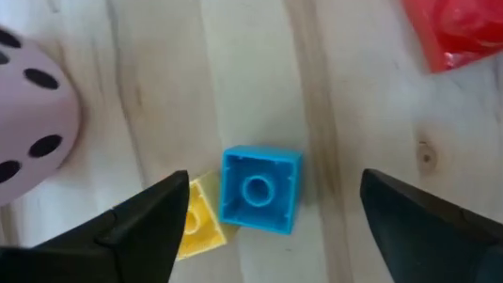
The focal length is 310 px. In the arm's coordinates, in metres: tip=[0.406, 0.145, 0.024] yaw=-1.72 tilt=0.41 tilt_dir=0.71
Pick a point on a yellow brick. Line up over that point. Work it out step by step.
Yellow brick: at (196, 222)
Going straight down, the gripper lands at: (285, 172)
Gap right in the picture ~ -0.040 m
Gap up in the picture ~ -0.025 m
Picture right, in the arm's axes = (cos(yaw), sin(yaw)) = (cos(-1.72), sin(-1.72)) = (-0.149, -0.989)
Picture up, in the arm's axes = (-sin(yaw), cos(yaw)) = (0.989, -0.149)
Move = gap right * picture right + gap up * picture up = -0.040 * (-0.149, -0.989) + (-0.025) * (0.989, -0.149) = (-0.019, 0.043) m
New position = tip + move = (0.406, 0.145) + (-0.019, 0.043) = (0.387, 0.188) m
Length of the move = sqrt((-0.019)**2 + 0.043**2) = 0.047 m
Already lined up (within 0.02 m)? 0.047 >= 0.02, so no
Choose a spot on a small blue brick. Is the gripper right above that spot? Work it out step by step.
Small blue brick: at (260, 190)
Going straight down, the gripper lands at: (285, 172)
Gap right in the picture ~ -0.011 m
Gap up in the picture ~ -0.008 m
Picture right, in the arm's axes = (cos(yaw), sin(yaw)) = (cos(-1.72), sin(-1.72)) = (-0.149, -0.989)
Picture up, in the arm's axes = (-sin(yaw), cos(yaw)) = (0.989, -0.149)
Move = gap right * picture right + gap up * picture up = -0.011 * (-0.149, -0.989) + (-0.008) * (0.989, -0.149) = (-0.006, 0.012) m
New position = tip + move = (0.406, 0.145) + (-0.006, 0.012) = (0.400, 0.157) m
Length of the move = sqrt((-0.006)**2 + 0.012**2) = 0.013 m
Lined up (within 0.02 m)? 0.013 < 0.02, so yes
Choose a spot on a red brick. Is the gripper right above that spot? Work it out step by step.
Red brick: at (472, 4)
Going straight down, the gripper lands at: (285, 172)
Gap right in the picture ~ 0.061 m
Gap up in the picture ~ 0.060 m
Picture right, in the arm's axes = (cos(yaw), sin(yaw)) = (cos(-1.72), sin(-1.72)) = (-0.149, -0.989)
Picture up, in the arm's axes = (-sin(yaw), cos(yaw)) = (0.989, -0.149)
Move = gap right * picture right + gap up * picture up = 0.061 * (-0.149, -0.989) + 0.060 * (0.989, -0.149) = (0.050, -0.069) m
New position = tip + move = (0.406, 0.145) + (0.050, -0.069) = (0.456, 0.076) m
Length of the move = sqrt(0.050**2 + (-0.069)**2) = 0.085 m
Lined up (within 0.02 m)? 0.085 >= 0.02, so no
